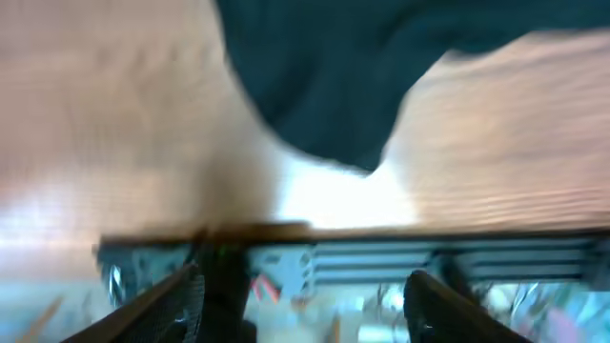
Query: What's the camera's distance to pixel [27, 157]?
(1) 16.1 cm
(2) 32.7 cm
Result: (2) 32.7 cm
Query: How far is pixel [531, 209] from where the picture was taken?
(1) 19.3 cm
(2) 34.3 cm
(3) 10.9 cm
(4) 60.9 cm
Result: (2) 34.3 cm
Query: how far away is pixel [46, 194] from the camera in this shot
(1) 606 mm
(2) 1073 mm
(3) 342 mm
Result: (3) 342 mm
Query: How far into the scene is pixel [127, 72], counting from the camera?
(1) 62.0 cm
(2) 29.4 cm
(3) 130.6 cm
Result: (2) 29.4 cm
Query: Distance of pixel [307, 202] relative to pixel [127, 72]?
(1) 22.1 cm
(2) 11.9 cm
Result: (1) 22.1 cm
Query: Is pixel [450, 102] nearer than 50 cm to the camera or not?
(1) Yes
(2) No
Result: (1) Yes
